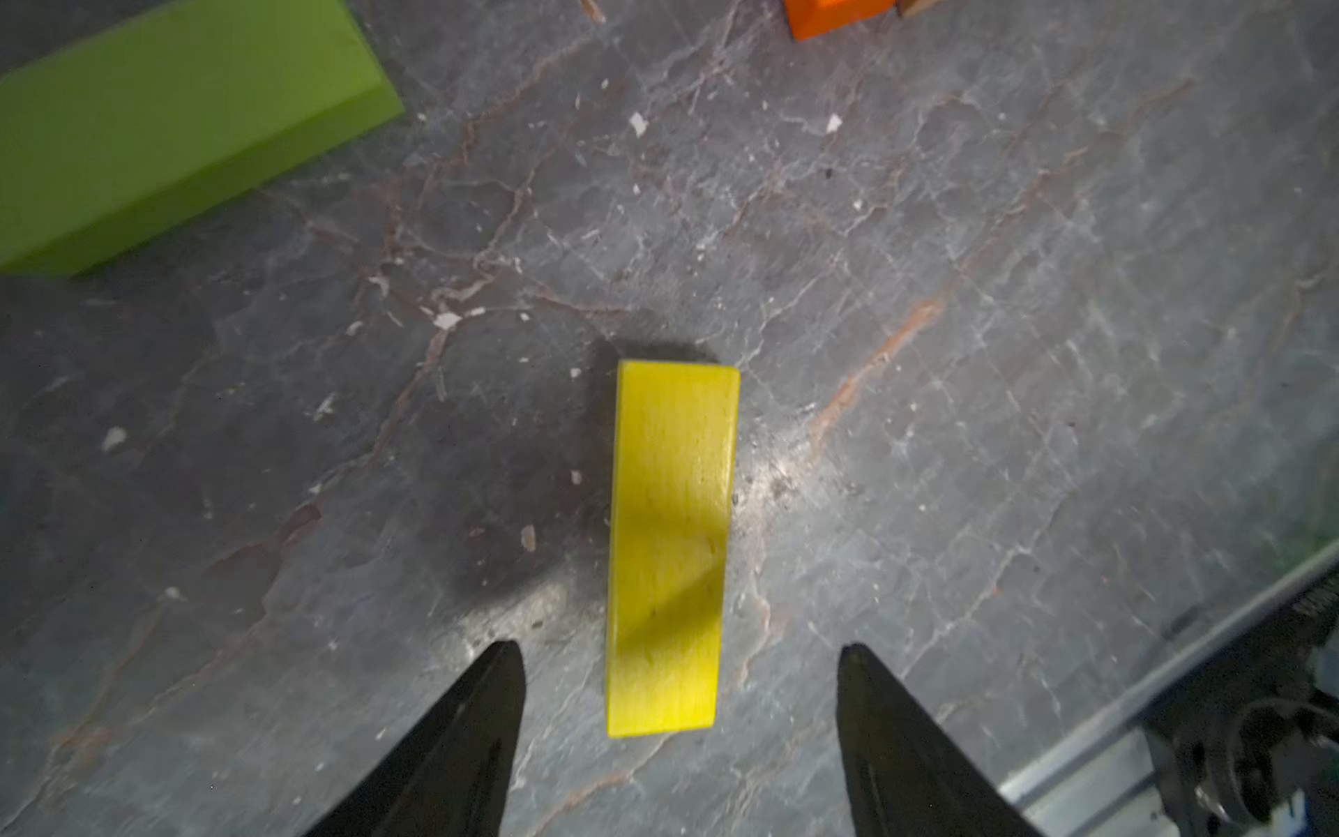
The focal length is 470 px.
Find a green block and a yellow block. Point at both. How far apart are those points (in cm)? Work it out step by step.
Green block: at (183, 106), depth ≈ 8.4 cm
Yellow block: at (676, 399), depth ≈ 11.0 cm
Gap across the image ≈ 10.2 cm
Depth gap = 11.0 - 8.4 = 2.6 cm
Distance = sqrt(gap across the image^2 + depth gap^2) = sqrt(10.2^2 + 2.6^2) = 10.5 cm
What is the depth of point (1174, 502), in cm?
16.9
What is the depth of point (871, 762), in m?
0.078
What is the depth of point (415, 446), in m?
0.112
